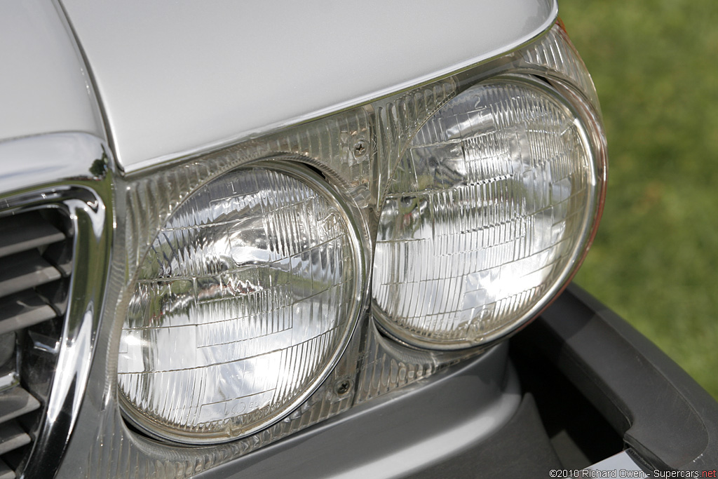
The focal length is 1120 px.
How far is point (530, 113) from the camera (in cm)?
60.5
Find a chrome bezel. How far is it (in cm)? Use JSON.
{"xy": [578, 245], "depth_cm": 65.0}
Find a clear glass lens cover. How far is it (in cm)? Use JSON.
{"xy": [238, 306], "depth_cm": 55.5}
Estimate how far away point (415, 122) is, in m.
0.564
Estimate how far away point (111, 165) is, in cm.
49.2
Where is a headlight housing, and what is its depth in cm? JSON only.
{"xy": [376, 203], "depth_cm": 57.1}
